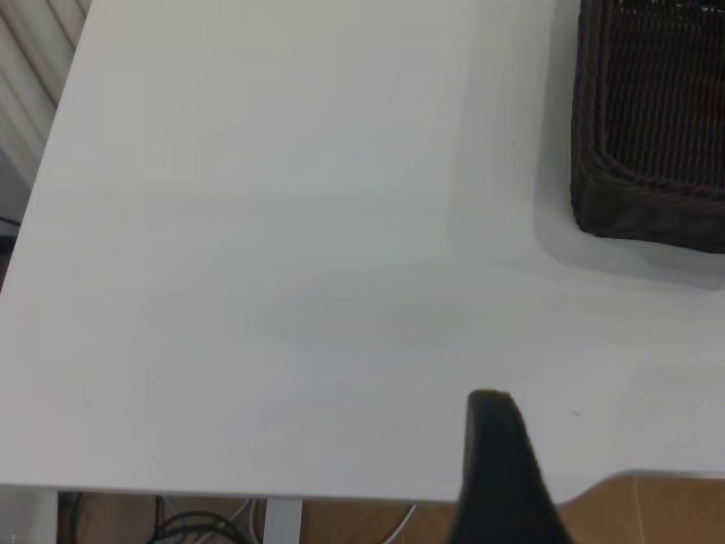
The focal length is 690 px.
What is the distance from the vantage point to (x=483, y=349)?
0.495m

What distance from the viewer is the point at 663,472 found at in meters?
0.457

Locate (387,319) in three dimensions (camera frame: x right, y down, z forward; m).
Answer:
(0.013, 0.029, 0.507)

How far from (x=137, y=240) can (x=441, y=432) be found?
27.3cm

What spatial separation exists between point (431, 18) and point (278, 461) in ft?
1.358

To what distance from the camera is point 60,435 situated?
0.475 metres

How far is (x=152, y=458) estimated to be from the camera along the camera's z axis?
467mm

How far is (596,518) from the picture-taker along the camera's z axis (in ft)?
3.970

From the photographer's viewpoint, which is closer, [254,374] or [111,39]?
[254,374]

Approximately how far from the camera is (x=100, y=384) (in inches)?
19.29

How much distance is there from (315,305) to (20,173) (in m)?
0.477

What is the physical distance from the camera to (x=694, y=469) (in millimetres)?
455

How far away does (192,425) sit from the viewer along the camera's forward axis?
0.476 metres

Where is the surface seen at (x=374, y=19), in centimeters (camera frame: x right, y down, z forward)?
(0.4, -23.7, 63.5)

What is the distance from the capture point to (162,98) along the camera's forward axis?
60.0cm

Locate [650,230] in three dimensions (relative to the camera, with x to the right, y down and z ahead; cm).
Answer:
(20.2, -3.6, 50.4)

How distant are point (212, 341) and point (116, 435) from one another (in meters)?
0.089

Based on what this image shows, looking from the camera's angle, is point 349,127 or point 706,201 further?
point 349,127

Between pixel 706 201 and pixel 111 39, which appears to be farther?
pixel 111 39

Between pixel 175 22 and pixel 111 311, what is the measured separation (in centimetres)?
28.7
